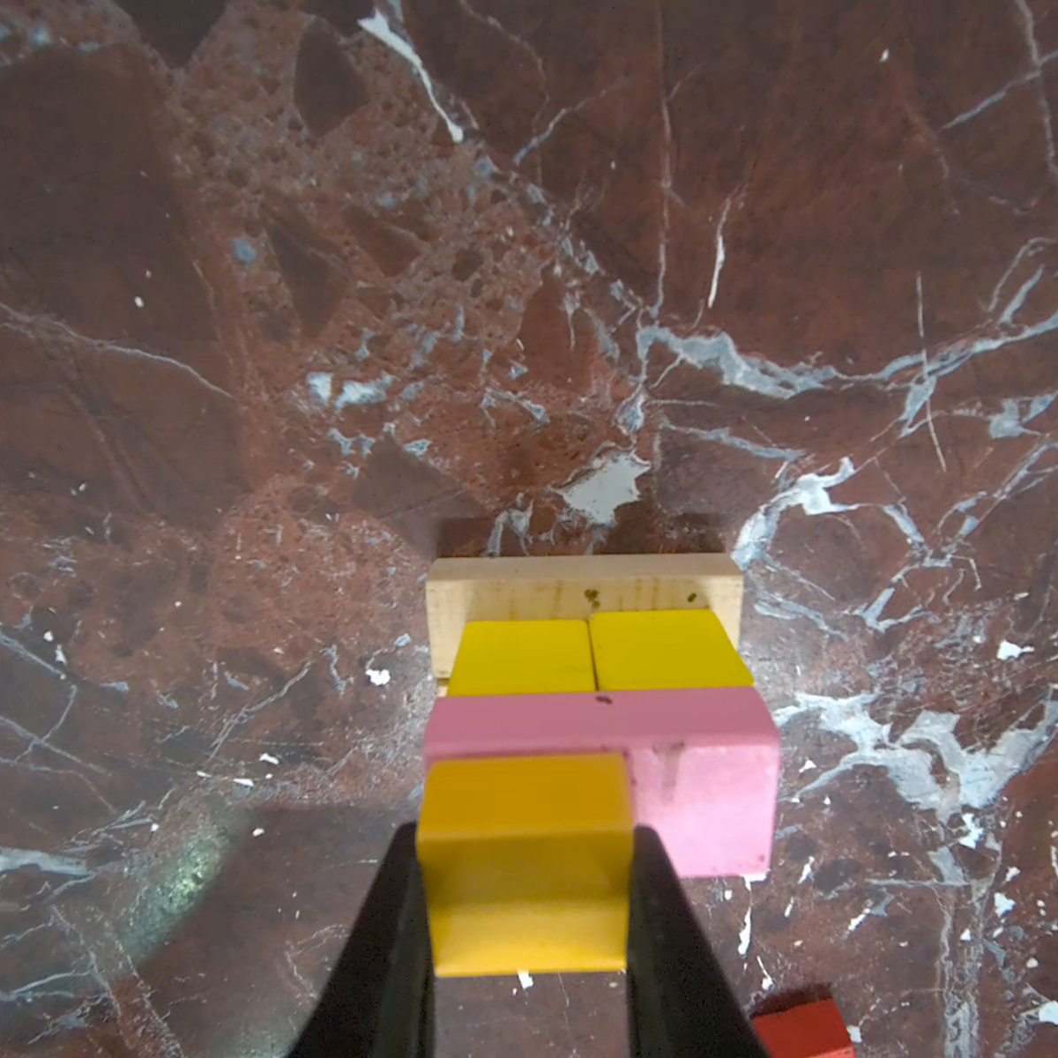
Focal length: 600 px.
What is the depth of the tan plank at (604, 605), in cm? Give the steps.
Real size ~ 7.5 cm
Edges: (427, 620), (742, 595)
Apparent size = sqrt((742 - 427)**2 + (620 - 595)**2) = 316 px
Depth = focal length * real size / apparent size = 600 * 7.5 / 316 = 14.2 cm
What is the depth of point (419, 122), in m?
0.124
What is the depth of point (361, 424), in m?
0.143
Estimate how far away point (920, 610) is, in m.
0.158
